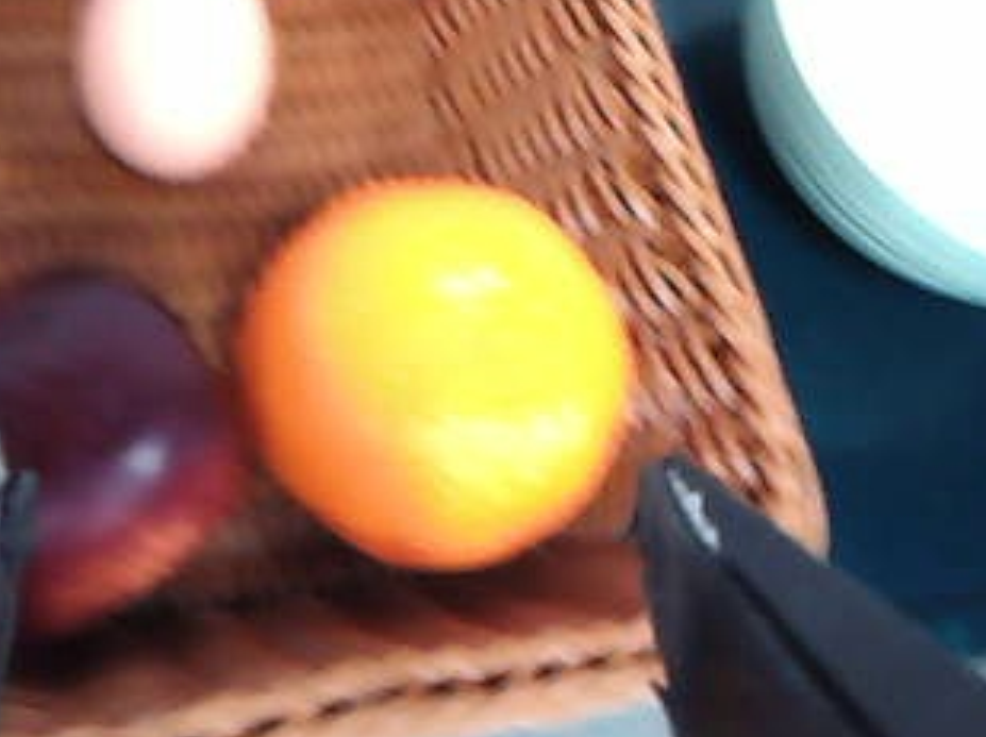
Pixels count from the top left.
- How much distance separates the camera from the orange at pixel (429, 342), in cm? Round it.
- ~27 cm.
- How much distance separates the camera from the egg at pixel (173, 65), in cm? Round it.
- ~31 cm.
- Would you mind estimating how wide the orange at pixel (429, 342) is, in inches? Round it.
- ~3 in.
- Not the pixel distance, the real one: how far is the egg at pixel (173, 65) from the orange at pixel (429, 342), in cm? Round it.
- ~9 cm.
